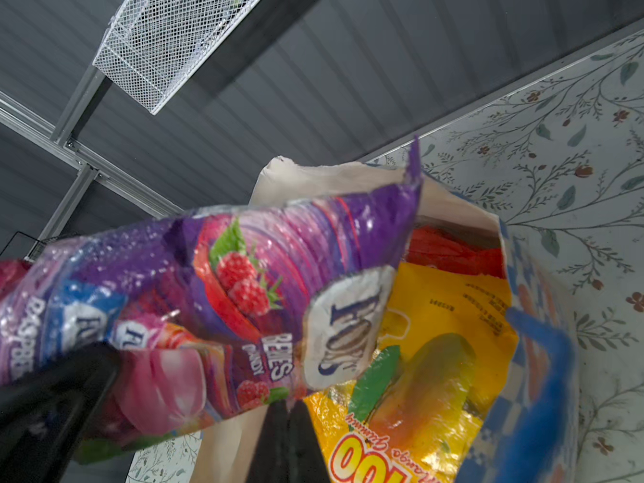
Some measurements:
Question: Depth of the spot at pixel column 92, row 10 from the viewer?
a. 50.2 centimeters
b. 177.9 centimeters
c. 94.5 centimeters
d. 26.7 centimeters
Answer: a. 50.2 centimeters

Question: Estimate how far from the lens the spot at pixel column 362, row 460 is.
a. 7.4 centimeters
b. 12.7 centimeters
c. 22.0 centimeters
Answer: c. 22.0 centimeters

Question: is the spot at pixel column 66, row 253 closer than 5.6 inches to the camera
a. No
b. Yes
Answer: b. Yes

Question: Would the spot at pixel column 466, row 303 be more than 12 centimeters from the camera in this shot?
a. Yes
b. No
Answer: a. Yes

